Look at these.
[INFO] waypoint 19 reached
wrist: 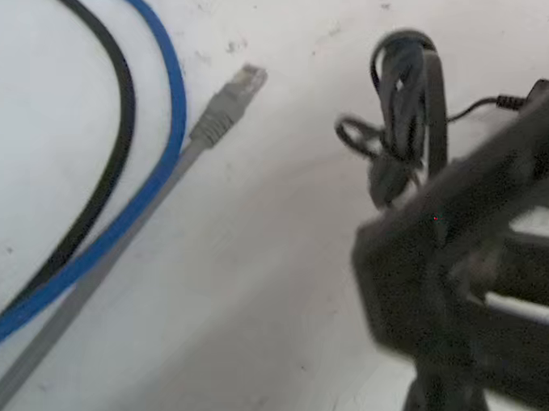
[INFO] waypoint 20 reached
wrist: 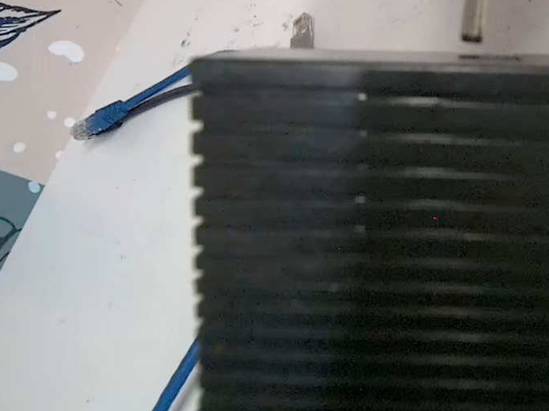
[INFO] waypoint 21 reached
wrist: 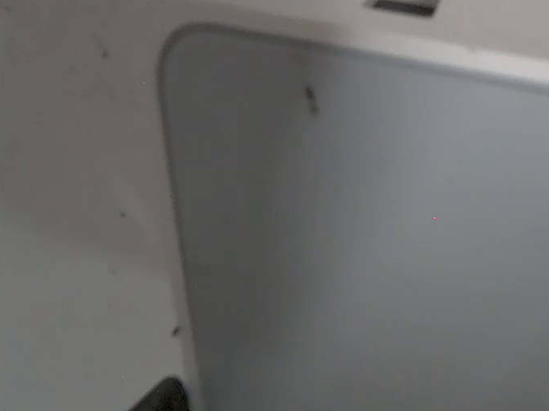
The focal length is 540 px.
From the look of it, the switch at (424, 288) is 7 cm from the camera.
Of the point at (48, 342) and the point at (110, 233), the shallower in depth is the point at (110, 233).
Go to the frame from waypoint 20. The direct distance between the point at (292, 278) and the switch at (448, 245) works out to 2 cm.
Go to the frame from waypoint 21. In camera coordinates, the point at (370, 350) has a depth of 8 cm.
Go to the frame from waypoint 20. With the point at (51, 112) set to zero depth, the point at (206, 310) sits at -50 cm.
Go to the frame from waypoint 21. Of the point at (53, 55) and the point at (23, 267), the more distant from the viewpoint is the point at (23, 267).
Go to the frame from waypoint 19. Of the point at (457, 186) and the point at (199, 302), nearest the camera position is the point at (457, 186).
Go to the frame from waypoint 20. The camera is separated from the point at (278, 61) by 7 cm.
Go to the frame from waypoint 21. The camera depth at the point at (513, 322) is 7 cm.
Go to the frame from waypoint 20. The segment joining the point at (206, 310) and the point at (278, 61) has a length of 3 cm.
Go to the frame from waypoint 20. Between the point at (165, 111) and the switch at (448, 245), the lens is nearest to the switch at (448, 245).
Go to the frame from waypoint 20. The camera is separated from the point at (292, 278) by 7 cm.
